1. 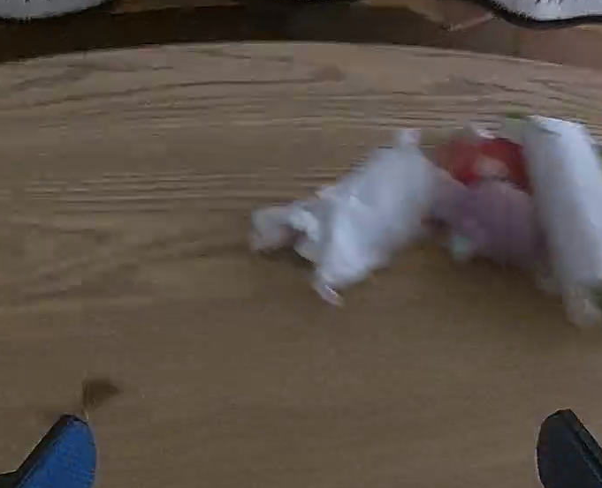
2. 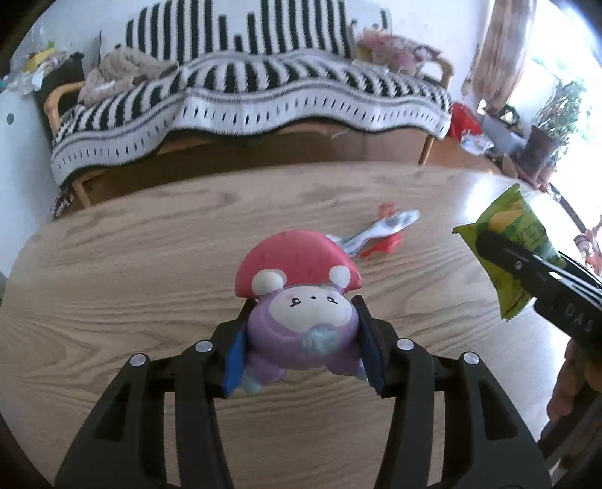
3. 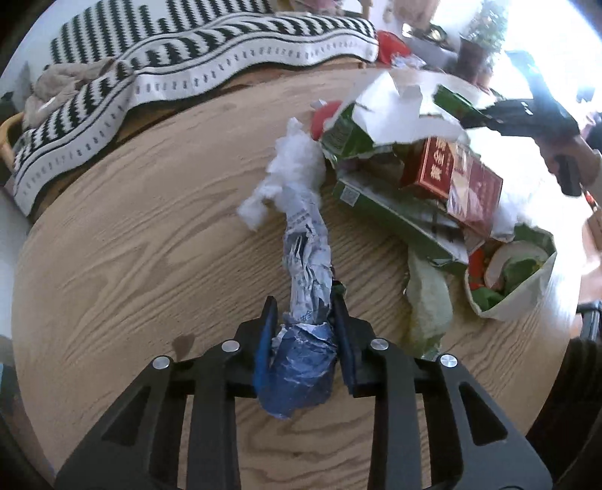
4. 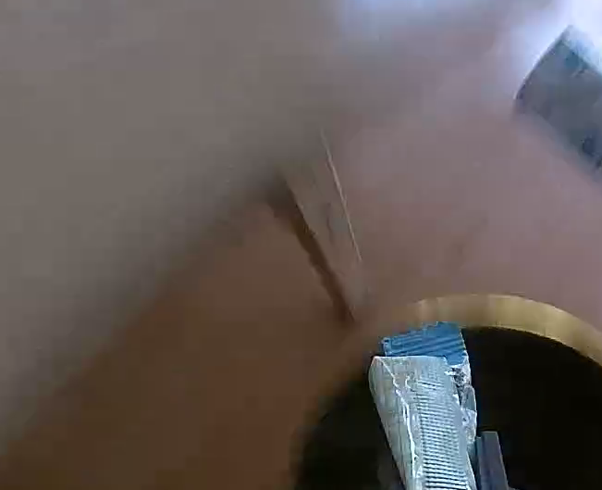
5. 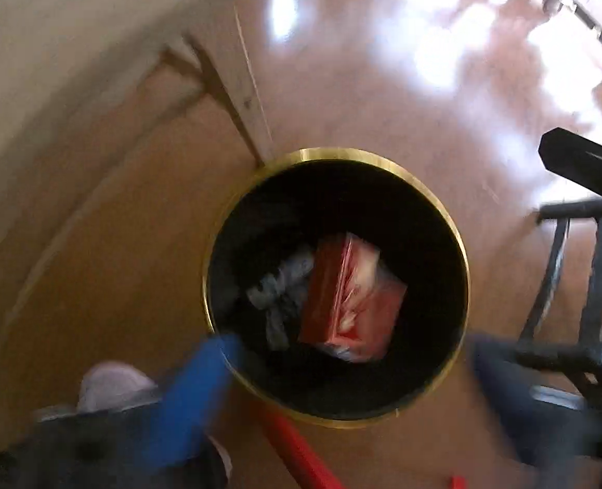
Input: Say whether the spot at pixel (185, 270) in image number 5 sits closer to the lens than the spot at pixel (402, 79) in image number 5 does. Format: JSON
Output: {"result": true}
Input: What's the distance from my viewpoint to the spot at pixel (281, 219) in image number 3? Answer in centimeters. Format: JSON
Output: {"result_cm": 17}
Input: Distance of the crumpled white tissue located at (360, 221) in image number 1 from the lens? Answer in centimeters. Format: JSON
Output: {"result_cm": 24}
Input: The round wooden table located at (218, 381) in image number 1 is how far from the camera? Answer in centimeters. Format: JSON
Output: {"result_cm": 22}
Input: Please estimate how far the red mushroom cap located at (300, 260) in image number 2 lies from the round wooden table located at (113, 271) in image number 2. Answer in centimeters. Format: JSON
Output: {"result_cm": 19}
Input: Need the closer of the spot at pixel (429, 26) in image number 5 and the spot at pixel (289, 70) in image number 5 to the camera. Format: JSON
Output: {"result": "spot at pixel (289, 70) in image number 5"}
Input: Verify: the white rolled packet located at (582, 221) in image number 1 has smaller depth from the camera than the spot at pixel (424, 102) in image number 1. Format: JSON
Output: {"result": true}
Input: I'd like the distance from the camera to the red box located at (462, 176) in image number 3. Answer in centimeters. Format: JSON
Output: {"result_cm": 12}
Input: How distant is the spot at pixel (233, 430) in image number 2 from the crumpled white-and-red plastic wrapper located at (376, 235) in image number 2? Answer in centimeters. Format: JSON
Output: {"result_cm": 19}
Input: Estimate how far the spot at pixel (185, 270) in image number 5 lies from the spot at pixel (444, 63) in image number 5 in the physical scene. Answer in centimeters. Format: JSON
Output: {"result_cm": 90}
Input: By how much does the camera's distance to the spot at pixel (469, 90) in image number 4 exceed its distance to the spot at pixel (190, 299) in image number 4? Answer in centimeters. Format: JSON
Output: {"result_cm": 21}
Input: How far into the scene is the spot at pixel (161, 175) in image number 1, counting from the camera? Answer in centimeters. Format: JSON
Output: {"result_cm": 30}
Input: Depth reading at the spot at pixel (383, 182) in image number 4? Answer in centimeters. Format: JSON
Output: {"result_cm": 75}
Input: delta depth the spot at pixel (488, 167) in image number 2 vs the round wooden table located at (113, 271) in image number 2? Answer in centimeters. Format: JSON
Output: {"result_cm": 126}
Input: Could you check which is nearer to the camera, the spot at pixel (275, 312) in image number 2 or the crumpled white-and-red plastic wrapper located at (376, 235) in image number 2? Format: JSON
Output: {"result": "spot at pixel (275, 312) in image number 2"}
